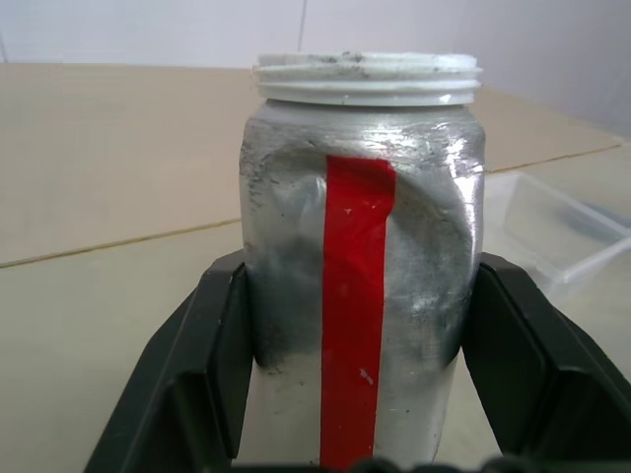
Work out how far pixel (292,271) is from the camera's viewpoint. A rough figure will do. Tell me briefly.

Approximately 7 centimetres.

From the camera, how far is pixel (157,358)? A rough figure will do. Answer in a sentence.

It's about 6 centimetres away.

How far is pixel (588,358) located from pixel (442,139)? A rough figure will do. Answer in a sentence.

They're about 4 centimetres apart.

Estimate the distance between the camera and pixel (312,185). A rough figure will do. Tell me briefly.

Roughly 7 centimetres from the viewpoint.

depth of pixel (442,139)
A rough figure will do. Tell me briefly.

Maybe 7 centimetres.

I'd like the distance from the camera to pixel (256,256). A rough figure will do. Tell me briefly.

Roughly 8 centimetres from the viewpoint.

